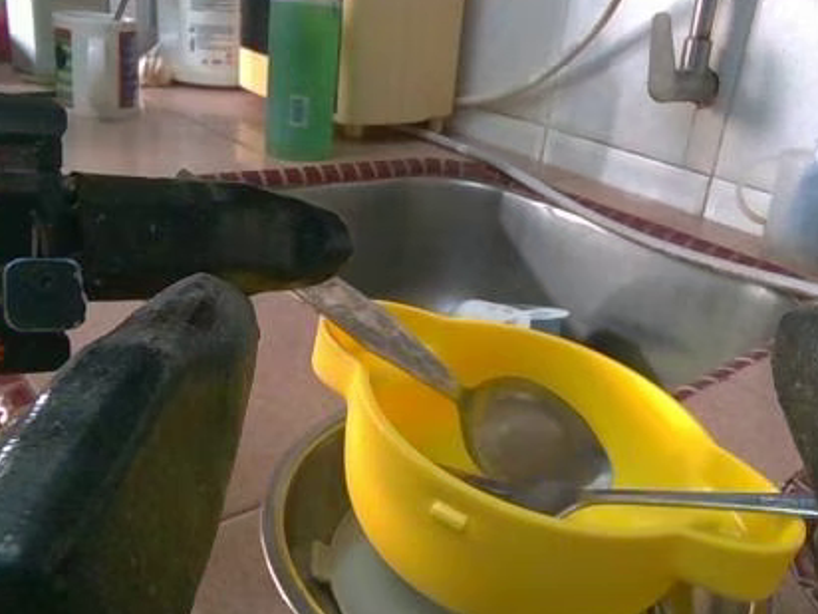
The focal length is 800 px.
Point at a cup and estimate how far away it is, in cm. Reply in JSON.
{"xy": [98, 68], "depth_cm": 74.2}
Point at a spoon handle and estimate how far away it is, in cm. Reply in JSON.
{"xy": [336, 299], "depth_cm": 23.5}
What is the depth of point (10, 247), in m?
0.158
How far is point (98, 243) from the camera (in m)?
0.170
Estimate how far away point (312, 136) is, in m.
0.702
